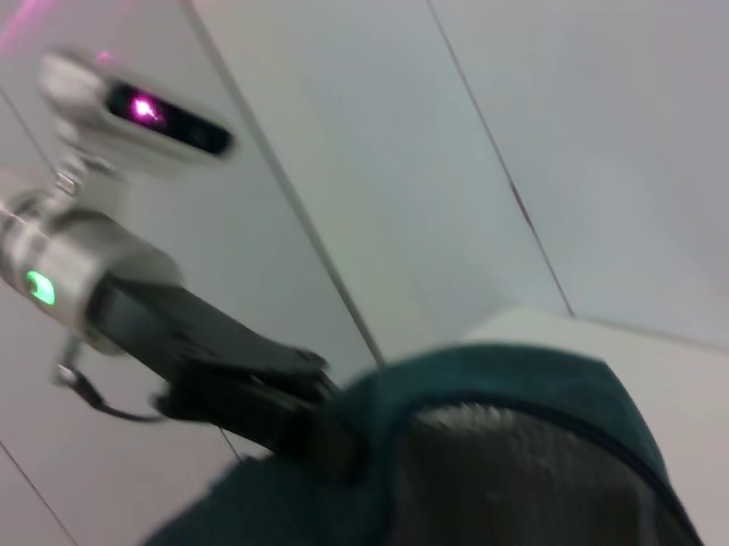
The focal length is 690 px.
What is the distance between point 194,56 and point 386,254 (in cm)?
63.1

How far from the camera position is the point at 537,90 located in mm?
523

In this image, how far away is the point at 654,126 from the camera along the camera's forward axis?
17.65 inches

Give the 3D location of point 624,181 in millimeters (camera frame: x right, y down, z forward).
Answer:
(181, -68, 499)

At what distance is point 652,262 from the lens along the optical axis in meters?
0.524

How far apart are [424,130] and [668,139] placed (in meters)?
0.298

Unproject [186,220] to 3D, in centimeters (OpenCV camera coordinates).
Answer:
(-36.5, -10.8, 135.6)

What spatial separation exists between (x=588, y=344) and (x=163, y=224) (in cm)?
95.3

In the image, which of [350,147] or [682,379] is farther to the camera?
[350,147]

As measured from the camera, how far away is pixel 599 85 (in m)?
0.468

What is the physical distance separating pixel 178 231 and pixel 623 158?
1.032 metres

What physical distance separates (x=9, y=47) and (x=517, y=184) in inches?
42.70

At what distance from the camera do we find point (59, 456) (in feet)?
4.626

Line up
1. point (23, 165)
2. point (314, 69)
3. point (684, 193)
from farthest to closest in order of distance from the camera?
point (23, 165)
point (314, 69)
point (684, 193)

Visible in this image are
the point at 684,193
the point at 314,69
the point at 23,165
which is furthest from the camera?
the point at 23,165

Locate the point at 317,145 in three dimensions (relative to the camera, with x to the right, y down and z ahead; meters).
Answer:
(-0.080, -0.188, 0.995)

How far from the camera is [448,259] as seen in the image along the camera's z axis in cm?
83.4

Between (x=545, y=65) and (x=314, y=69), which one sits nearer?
(x=545, y=65)

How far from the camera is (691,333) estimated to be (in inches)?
21.05

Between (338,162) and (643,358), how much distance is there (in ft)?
1.722

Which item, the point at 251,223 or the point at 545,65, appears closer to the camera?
the point at 545,65

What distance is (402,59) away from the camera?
663mm

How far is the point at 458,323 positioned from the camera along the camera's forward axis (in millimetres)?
918
